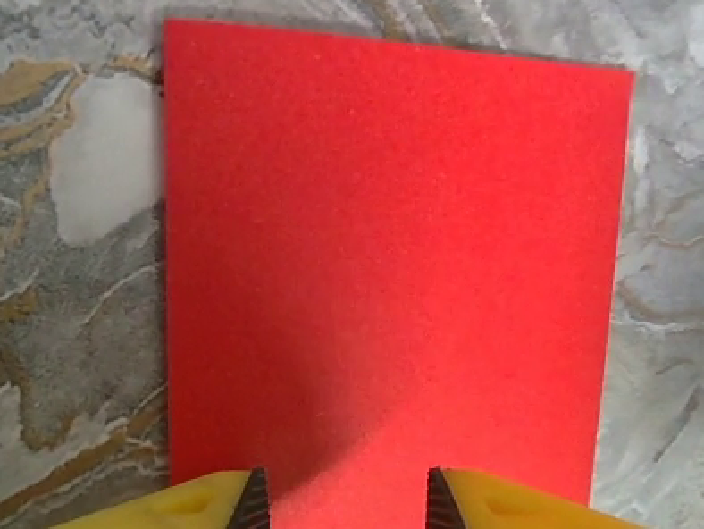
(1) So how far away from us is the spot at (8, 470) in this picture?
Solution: Approximately 7.7 centimetres.
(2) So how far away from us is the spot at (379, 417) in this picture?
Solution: Approximately 10.9 centimetres.
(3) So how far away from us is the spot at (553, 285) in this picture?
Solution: Approximately 13.0 centimetres.
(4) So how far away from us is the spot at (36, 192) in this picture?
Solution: Approximately 7.4 centimetres.
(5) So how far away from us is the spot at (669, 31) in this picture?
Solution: Approximately 14.2 centimetres.
